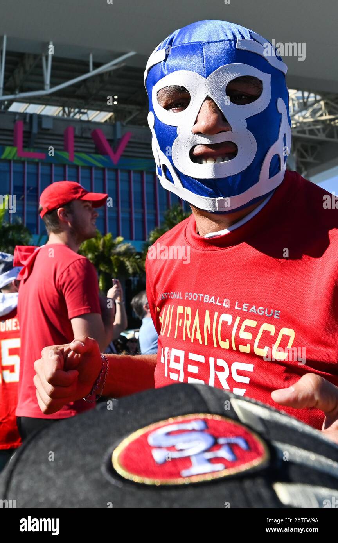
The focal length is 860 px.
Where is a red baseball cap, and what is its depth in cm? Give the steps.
Position in the image: (67, 195)
Edge pixels: (40, 197), (107, 194)
Apparent size = √((107 − 40)² + (197 − 194)²) = 67 px
Real size ≈ 26.5 cm
Distance from the camera = focal length × real size ÷ apparent size = 860 × 26.5 ÷ 67 = 340.1 cm
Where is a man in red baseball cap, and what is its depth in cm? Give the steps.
Position in the image: (57, 292)
Edge pixels: (25, 437), (72, 183)
Apparent size = √((72 − 25)² + (437 − 183)²) = 258 px
Real size ≈ 90.9 cm
Distance from the camera = focal length × real size ÷ apparent size = 860 × 90.9 ÷ 258 = 303.0 cm
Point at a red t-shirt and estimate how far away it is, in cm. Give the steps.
Position in the image: (51, 315)
Edge pixels: (33, 416), (64, 245)
Apparent size = √((64 − 33)² + (416 − 245)²) = 174 px
Real size ≈ 60.7 cm
Distance from the camera = focal length × real size ÷ apparent size = 860 × 60.7 ÷ 174 = 300.0 cm
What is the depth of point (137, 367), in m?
2.269
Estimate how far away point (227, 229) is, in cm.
210.3
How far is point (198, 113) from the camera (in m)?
2.028
